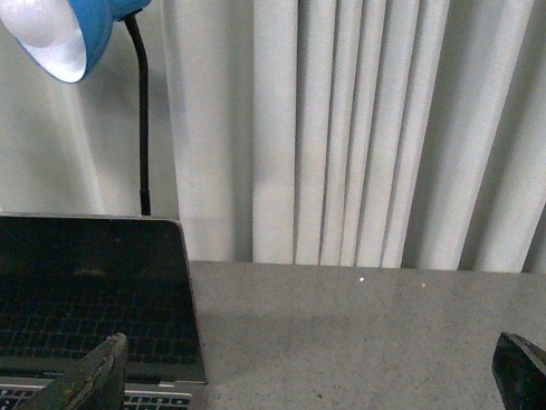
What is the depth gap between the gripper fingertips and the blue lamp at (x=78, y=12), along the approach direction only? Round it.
Roughly 0.31 m ahead of the tips.
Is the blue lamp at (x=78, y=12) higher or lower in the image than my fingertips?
The blue lamp at (x=78, y=12) is higher in the image.
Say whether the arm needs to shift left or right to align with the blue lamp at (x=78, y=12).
Left, as far as I can tell.
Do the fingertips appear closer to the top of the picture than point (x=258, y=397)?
Yes.
